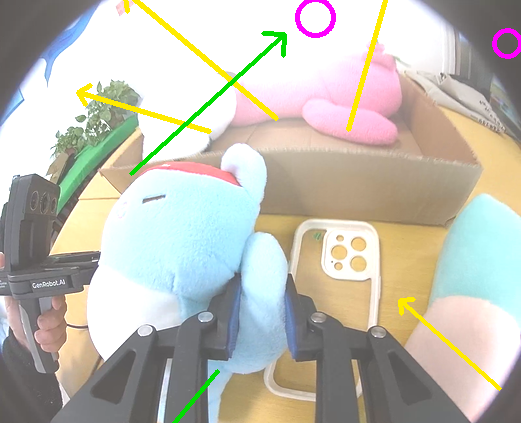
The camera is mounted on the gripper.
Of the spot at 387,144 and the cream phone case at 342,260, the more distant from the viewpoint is the spot at 387,144.
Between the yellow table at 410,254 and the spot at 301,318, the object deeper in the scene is the yellow table at 410,254.
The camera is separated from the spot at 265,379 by 0.120 meters.
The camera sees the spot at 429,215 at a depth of 0.141 meters.
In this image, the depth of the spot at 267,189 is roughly 0.174 meters.
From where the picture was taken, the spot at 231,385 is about 0.123 meters away.
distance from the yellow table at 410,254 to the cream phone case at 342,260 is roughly 0.070 meters
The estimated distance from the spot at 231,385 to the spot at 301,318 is 0.109 meters.
